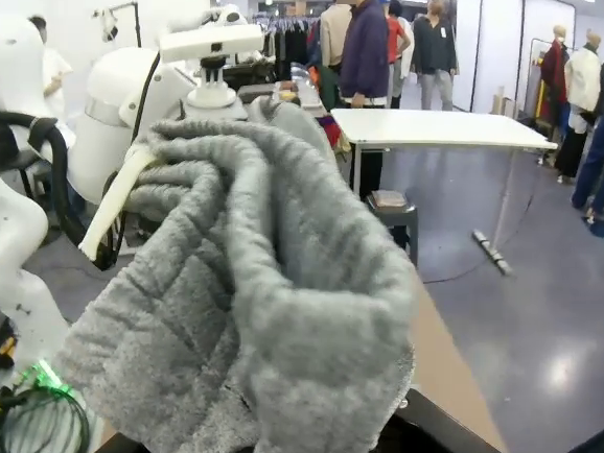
What is the distance between the spot at column 601, row 171 and the spot at column 79, row 426, measured point to point? (Unit: m) Return JSON.
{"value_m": 3.62}
For the log: distance between the spot at column 366, row 104 and the spot at column 489, row 246? (Unit: m) Return JSON.
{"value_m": 1.26}
is the camera less than 1.7 m away from the spot at column 489, row 246
Return JSON.
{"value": false}
Tell which is farther away: the spot at column 365, row 47 or the spot at column 456, row 304. Return JSON.
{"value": "spot at column 365, row 47"}
Could you figure out which of the spot at column 554, row 436 and the spot at column 601, row 171 is farther away? Return JSON.
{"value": "spot at column 601, row 171"}
Nearer to camera: the spot at column 79, row 426, or the spot at column 366, row 104? Return JSON.
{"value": "spot at column 79, row 426"}
Find the real distance, not the image one, between the spot at column 456, row 304 and the spot at column 554, row 436. (Unit: m) Return JSON.
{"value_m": 0.92}
